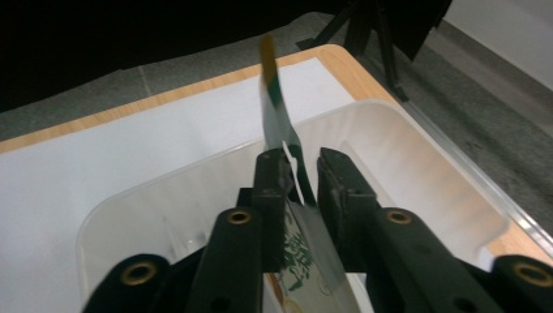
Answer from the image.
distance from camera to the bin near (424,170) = 21.3 cm
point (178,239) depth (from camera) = 23.2 cm
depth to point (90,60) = 112.3 cm
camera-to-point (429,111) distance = 122.5 cm
